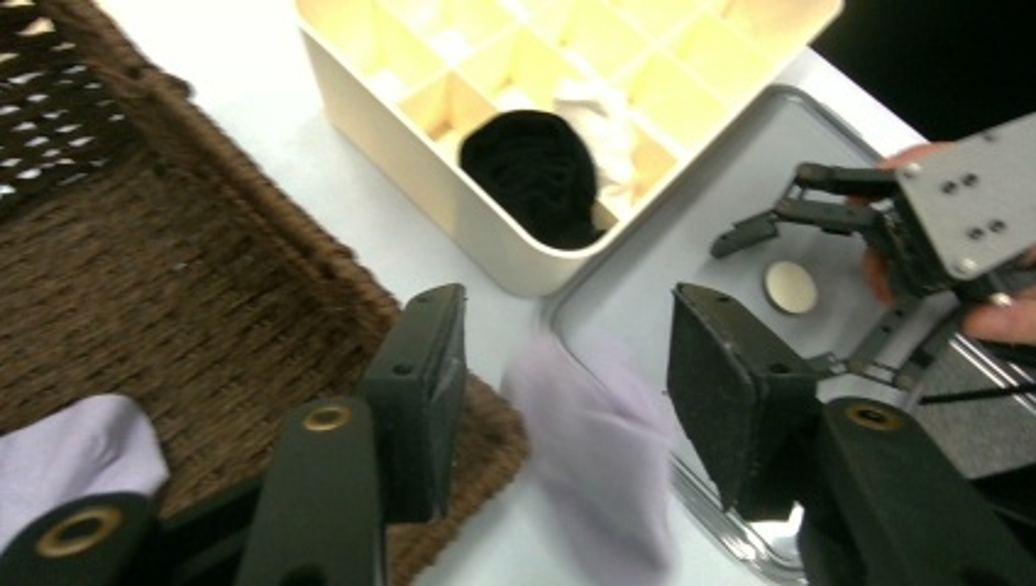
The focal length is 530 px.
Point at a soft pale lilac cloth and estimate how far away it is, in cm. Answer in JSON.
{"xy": [599, 416], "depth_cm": 28.4}
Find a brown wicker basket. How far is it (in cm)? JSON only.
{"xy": [189, 301], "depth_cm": 26.0}
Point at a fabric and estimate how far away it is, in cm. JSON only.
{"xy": [526, 162], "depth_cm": 24.7}
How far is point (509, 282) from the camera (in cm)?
28.4
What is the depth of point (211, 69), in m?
0.309
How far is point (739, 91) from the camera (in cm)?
36.1
